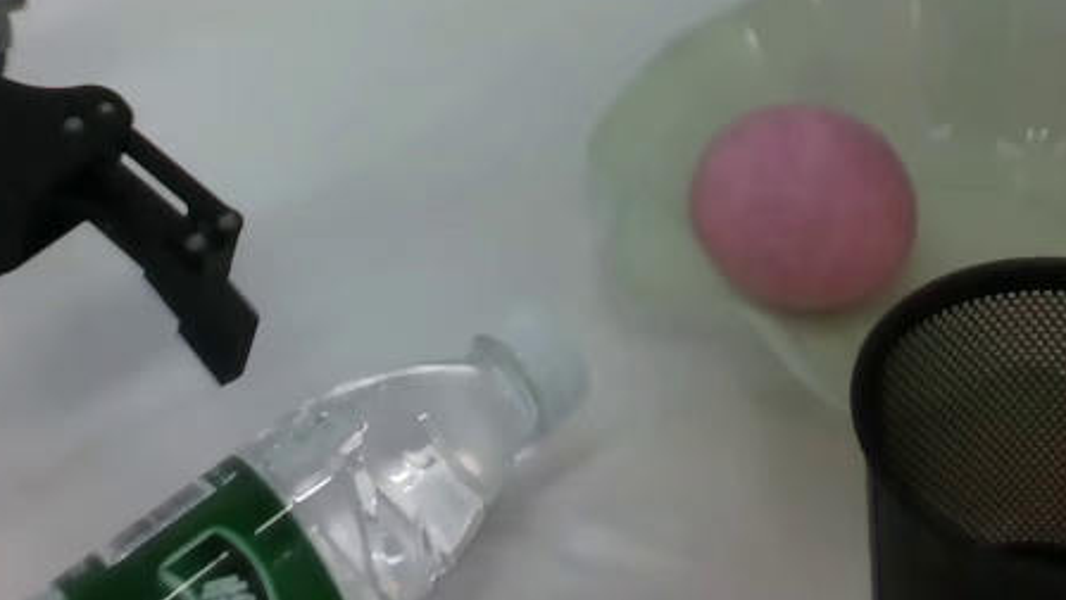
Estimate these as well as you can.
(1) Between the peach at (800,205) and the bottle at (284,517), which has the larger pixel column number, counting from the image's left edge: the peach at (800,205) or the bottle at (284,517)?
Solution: the peach
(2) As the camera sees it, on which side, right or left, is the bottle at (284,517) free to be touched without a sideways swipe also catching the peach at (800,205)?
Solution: left
